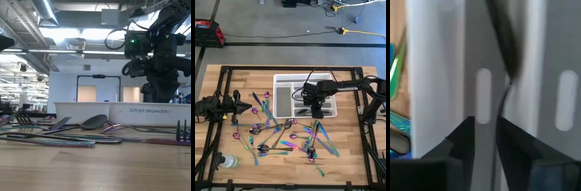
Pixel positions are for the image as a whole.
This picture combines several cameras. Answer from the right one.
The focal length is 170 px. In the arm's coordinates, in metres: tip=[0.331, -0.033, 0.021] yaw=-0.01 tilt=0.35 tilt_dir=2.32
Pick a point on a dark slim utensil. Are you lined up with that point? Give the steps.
Dark slim utensil: at (506, 59)
Spot straight below the gripper: (492, 114)
Error right in the picture ≈ 0.010 m
Error up in the picture ≈ 0.042 m
Picture right, in the arm's axes = (cos(yaw), sin(yaw)) = (cos(-0.01), sin(-0.01)) = (1.000, -0.010)
Picture up, in the arm's axes = (-sin(yaw), cos(yaw)) = (0.010, 1.000)
Move = error right × picture right + error up × picture up = 0.010 × (1.000, -0.010) + 0.042 × (0.010, 1.000) = (0.010, 0.042) m
Goal = tip + move = (0.331, -0.033) + (0.010, 0.042) = (0.341, 0.009) m
Length of the move = √(0.010² + 0.042²) = 0.043 m
Lined up (within 0.02 m)? 0.043 ≥ 0.02, so no
